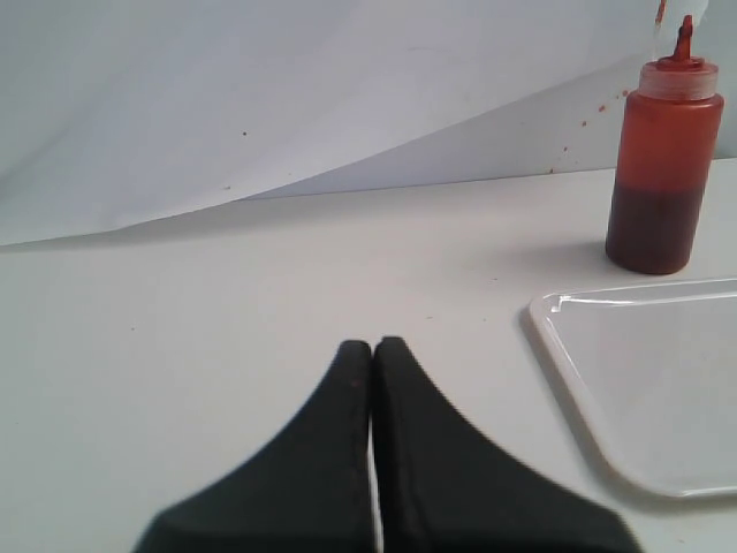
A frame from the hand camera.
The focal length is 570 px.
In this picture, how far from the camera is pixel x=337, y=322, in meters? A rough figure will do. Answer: 0.46 meters.
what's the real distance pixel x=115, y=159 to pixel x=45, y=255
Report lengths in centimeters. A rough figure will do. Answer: 13 centimeters.
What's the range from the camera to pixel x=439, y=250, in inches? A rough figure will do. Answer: 22 inches.
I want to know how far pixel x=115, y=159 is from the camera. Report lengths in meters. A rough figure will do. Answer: 0.60 meters.
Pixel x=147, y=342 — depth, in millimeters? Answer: 461 millimeters.
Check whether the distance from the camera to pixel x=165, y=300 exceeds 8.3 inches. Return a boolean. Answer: True
